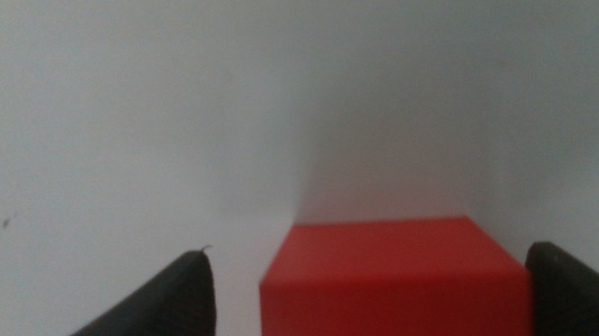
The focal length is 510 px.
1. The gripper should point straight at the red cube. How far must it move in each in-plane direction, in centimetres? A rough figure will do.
right 0, then up 1
